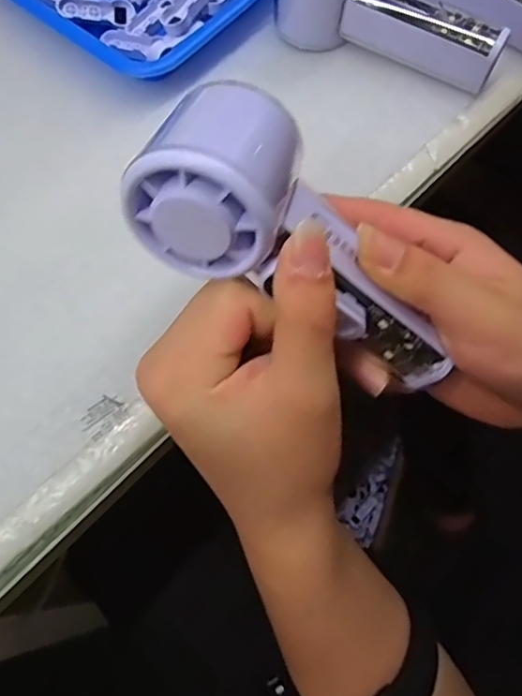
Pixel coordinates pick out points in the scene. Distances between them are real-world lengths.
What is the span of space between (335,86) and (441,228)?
172 millimetres

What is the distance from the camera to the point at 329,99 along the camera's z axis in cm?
36.7

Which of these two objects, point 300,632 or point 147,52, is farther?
point 147,52

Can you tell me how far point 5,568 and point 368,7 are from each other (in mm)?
361

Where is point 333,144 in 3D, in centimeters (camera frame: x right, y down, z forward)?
(4.6, -13.1, 35.7)

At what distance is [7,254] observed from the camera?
0.330 meters

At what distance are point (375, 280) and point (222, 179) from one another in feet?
0.260

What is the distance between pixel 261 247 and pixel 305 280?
0.020m

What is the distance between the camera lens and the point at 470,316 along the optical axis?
23.1 centimetres

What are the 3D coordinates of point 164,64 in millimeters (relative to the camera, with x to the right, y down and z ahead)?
(-62, -181, 350)

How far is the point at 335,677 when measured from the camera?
0.933 ft

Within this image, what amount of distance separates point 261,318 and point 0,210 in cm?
20.7

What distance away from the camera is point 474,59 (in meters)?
0.330

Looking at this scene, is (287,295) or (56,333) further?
(56,333)

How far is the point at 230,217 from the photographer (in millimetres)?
197

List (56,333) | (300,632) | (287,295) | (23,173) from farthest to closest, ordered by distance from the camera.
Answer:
(23,173), (56,333), (300,632), (287,295)

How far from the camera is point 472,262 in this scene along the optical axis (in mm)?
242

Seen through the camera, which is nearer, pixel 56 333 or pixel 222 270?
pixel 222 270

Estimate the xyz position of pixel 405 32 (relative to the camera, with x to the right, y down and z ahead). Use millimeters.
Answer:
(90, -198, 338)

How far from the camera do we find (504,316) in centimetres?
23.2

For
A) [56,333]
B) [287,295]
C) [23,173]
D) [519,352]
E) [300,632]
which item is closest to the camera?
[287,295]

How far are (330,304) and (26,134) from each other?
0.258 metres

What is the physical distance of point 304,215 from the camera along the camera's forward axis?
0.226 metres
